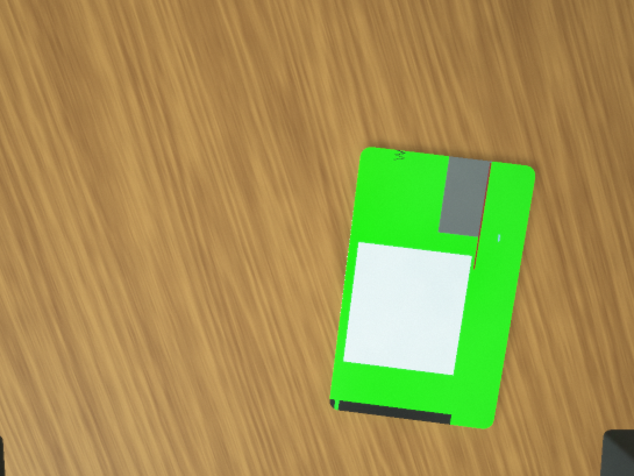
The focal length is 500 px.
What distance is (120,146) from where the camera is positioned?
157mm

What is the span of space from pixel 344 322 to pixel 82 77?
0.11 metres

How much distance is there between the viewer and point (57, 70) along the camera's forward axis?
155 mm

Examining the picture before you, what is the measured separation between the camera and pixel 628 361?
158 mm

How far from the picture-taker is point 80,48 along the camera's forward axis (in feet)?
0.51

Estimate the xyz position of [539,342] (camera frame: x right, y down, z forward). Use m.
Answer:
(0.071, 0.034, 0.159)

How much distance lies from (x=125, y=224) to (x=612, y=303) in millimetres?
157

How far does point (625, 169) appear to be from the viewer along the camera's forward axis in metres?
0.15

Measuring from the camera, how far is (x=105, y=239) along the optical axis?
0.531 feet

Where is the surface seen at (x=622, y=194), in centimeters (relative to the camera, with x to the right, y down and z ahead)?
(9.4, -1.3, 15.1)

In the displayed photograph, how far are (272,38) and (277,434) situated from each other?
127 mm

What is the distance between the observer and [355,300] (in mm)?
159

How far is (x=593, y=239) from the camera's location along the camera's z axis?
6.04 inches

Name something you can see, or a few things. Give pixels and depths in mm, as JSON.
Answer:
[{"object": "card", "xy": [429, 286], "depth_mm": 157}]

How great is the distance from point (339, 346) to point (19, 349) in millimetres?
106
